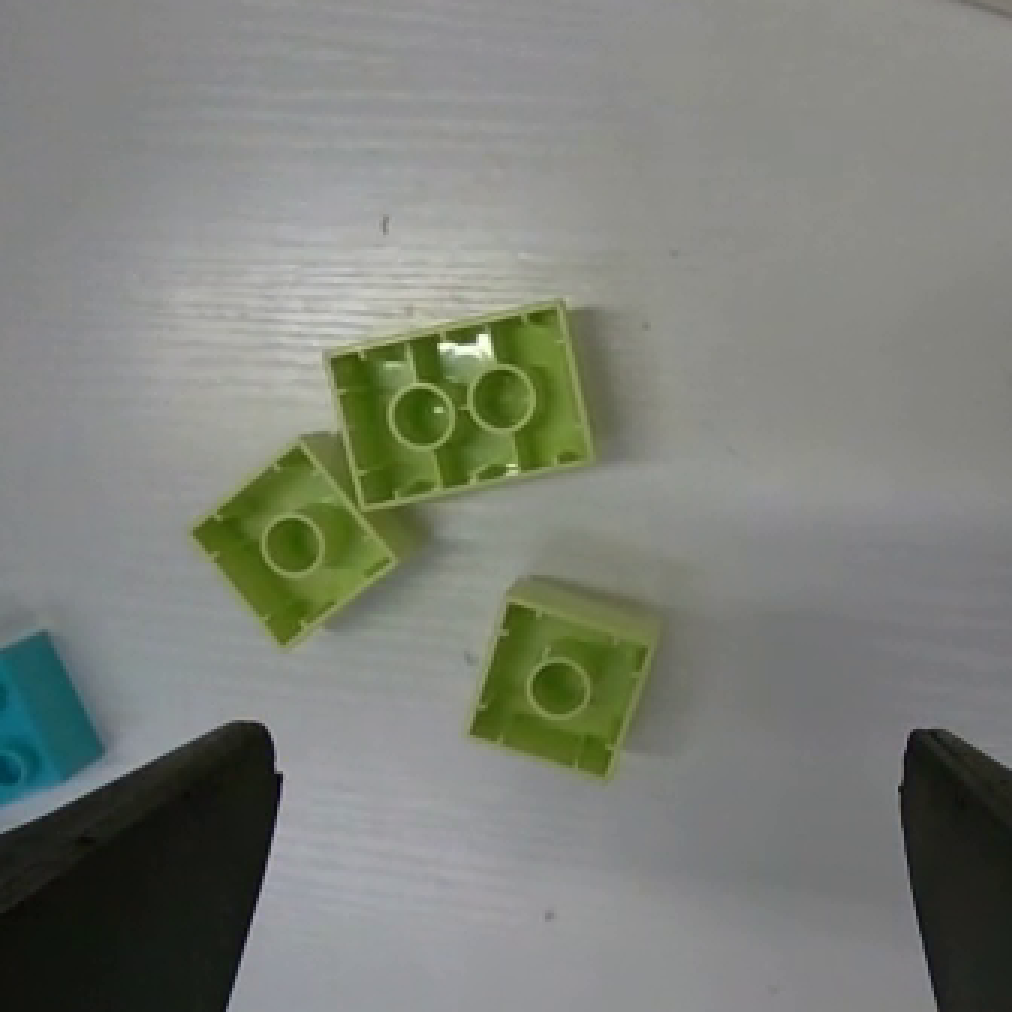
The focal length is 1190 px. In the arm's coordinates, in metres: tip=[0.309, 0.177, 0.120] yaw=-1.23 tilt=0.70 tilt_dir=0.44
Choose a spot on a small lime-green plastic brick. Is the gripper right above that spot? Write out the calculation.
Small lime-green plastic brick: pixel (290, 537)
Spot straight below the gripper: (645, 613)
Gap right in the picture ≈ -0.071 m
Gap up in the picture ≈ 0.016 m
Picture right, in the arm's axes = (cos(yaw), sin(yaw)) = (cos(-1.23), sin(-1.23)) = (0.334, -0.942)
Picture up, in the arm's axes = (-sin(yaw), cos(yaw)) = (0.942, 0.334)
Move = gap right · picture right + gap up · picture up = -0.071 · (0.334, -0.942) + 0.016 · (0.942, 0.334) = (-0.009, 0.072) m
Goal = tip + move = (0.309, 0.177) + (-0.009, 0.072) = (0.300, 0.249) m
Distance to move = √((-0.009)² + 0.072²) = 0.073 m
Lined up (within 0.02 m)? 0.073 ≥ 0.02, so no
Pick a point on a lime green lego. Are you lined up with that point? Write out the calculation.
Lime green lego: pixel (453, 408)
Spot straight below the gripper: (645, 613)
Gap right in the picture ≈ -0.036 m
Gap up in the picture ≈ 0.042 m
Picture right, in the arm's axes = (cos(yaw), sin(yaw)) = (cos(-1.23), sin(-1.23)) = (0.334, -0.942)
Picture up, in the arm's axes = (-sin(yaw), cos(yaw)) = (0.942, 0.334)
Move = gap right · picture right + gap up · picture up = -0.036 · (0.334, -0.942) + 0.042 · (0.942, 0.334) = (0.028, 0.048) m
Goal = tip + move = (0.309, 0.177) + (0.028, 0.048) = (0.337, 0.225) m
Distance to move = √(0.028² + 0.048²) = 0.056 m
Lined up (within 0.02 m)? 0.056 ≥ 0.02, so no
